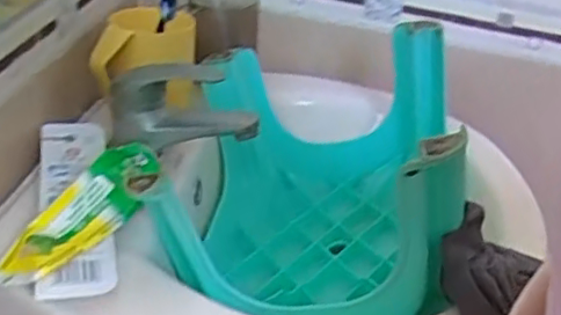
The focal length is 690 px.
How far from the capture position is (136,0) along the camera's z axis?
0.865 metres

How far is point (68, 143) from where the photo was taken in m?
0.652

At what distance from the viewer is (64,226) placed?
0.538 meters

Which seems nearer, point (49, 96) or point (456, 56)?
point (49, 96)

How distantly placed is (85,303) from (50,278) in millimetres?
30

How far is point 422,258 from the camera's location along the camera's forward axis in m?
0.521

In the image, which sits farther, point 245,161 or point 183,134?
point 245,161

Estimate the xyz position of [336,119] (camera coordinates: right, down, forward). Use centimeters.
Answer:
(6.8, -4.6, 83.8)

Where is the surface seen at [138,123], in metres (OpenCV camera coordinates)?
(-0.130, -0.031, 0.644)

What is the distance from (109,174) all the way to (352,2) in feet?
1.391

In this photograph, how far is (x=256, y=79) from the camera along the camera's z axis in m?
0.840

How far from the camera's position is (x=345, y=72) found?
0.894 m

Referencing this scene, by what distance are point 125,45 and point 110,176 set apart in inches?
6.50

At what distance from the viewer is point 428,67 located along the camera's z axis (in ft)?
2.405

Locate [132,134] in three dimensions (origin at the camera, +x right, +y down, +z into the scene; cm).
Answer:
(-13.8, -2.1, 65.3)

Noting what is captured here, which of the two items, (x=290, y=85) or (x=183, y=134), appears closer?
(x=183, y=134)

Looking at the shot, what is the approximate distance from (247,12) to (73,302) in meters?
0.437

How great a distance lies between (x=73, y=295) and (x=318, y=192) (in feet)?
1.190

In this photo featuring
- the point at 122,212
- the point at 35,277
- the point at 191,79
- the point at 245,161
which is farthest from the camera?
the point at 245,161

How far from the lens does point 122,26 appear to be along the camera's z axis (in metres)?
0.705

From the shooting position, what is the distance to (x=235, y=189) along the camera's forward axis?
2.518 feet

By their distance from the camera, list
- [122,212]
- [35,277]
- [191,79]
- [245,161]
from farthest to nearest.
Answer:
[245,161], [191,79], [122,212], [35,277]

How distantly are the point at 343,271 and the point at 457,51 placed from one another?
1.057 feet
